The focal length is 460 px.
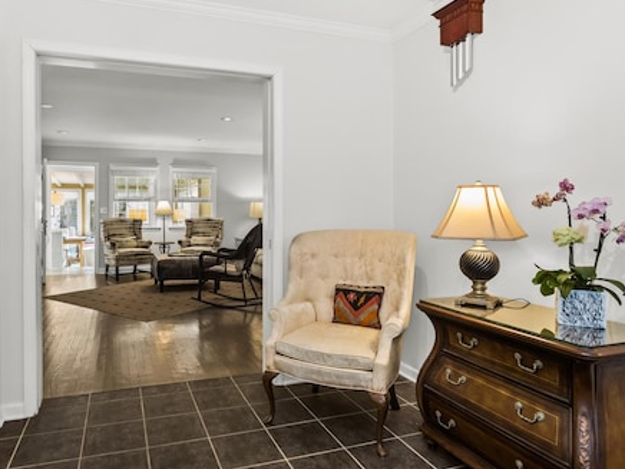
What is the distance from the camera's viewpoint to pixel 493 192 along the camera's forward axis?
2.30 meters

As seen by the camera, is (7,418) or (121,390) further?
(121,390)

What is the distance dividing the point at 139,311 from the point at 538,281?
4.54 metres

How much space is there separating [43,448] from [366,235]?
215 centimetres

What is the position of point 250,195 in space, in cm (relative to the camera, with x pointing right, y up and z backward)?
(-139, 86, -997)

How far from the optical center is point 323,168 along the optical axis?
10.8 feet

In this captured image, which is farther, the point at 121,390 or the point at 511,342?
the point at 121,390

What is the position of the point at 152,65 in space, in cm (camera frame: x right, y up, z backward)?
(-103, 108, -280)

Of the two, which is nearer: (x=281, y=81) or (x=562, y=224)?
(x=562, y=224)

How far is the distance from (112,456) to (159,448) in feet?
0.74

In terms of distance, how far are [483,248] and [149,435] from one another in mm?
1973

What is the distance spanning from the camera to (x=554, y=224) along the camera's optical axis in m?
2.34

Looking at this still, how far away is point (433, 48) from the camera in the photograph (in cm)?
307

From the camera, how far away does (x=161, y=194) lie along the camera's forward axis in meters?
9.06

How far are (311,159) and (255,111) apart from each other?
331 centimetres

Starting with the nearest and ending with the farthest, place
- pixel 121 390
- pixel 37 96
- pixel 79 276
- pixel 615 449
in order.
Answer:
pixel 615 449 → pixel 37 96 → pixel 121 390 → pixel 79 276

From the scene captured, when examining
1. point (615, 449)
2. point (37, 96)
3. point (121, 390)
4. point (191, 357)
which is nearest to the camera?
point (615, 449)

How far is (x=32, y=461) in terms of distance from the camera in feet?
6.88

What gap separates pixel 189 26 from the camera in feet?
9.39

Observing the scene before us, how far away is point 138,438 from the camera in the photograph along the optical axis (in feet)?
7.77

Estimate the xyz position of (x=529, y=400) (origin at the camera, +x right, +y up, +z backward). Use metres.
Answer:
(0.82, -0.63, -1.87)

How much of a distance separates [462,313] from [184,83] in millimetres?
3901

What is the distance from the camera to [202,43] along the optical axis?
2.90 m
